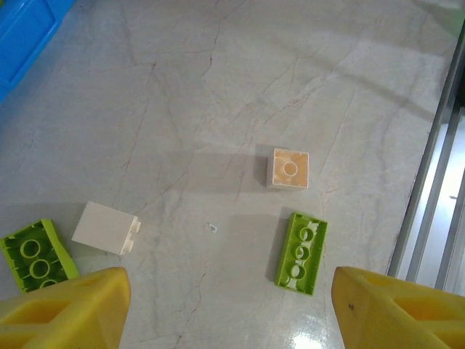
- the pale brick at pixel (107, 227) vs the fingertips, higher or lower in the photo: higher
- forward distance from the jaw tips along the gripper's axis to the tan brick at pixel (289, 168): 15.3 centimetres
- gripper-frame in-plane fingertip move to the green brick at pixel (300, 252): right by 6.1 centimetres; down by 9.4 centimetres
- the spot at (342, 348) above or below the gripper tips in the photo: below
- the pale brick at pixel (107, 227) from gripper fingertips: 15.6 centimetres
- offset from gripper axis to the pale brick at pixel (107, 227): left by 9.3 centimetres; down by 5.9 centimetres
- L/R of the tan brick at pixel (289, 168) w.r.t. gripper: right
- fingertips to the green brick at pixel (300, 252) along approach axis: 12.3 centimetres
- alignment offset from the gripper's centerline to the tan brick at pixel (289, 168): right by 5.2 centimetres; down by 2.9 centimetres
